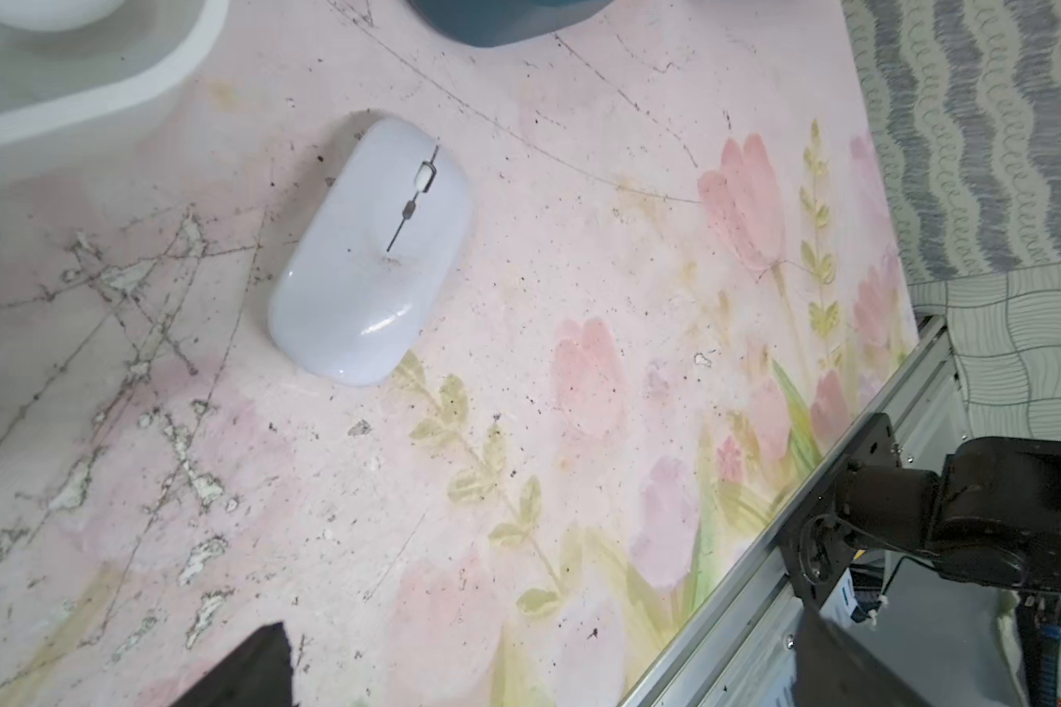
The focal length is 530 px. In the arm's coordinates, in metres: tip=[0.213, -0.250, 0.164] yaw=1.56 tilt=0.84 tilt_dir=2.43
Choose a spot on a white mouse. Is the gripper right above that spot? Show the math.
White mouse: pixel (356, 289)
Where the gripper would land: (332, 530)
Error right in the picture ≈ -0.002 m
Error up in the picture ≈ 0.090 m
Picture right, in the arm's axes = (cos(yaw), sin(yaw)) = (cos(1.56), sin(1.56)) = (0.011, 1.000)
Picture up, in the arm's axes = (-sin(yaw), cos(yaw)) = (-1.000, 0.011)
Move = error right · picture right + error up · picture up = -0.002 · (0.011, 1.000) + 0.090 · (-1.000, 0.011) = (-0.090, -0.001) m
New position = tip + move = (0.213, -0.250) + (-0.090, -0.001) = (0.123, -0.251) m
Length of the move = √((-0.090)² + (-0.001)²) = 0.090 m
Lined up (within 0.02 m)? 0.090 ≥ 0.02, so no
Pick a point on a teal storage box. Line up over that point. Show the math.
Teal storage box: pixel (475, 1)
Where the gripper would land: (332, 530)
Error right in the picture ≈ 0.034 m
Error up in the picture ≈ 0.205 m
Picture right, in the arm's axes = (cos(yaw), sin(yaw)) = (cos(1.56), sin(1.56)) = (0.011, 1.000)
Picture up, in the arm's axes = (-sin(yaw), cos(yaw)) = (-1.000, 0.011)
Move = error right · picture right + error up · picture up = 0.034 · (0.011, 1.000) + 0.205 · (-1.000, 0.011) = (-0.205, 0.036) m
New position = tip + move = (0.213, -0.250) + (-0.205, 0.036) = (0.008, -0.214) m
Length of the move = √((-0.205)² + 0.036²) = 0.208 m
Lined up already (within 0.02 m)? 0.208 ≥ 0.02, so no
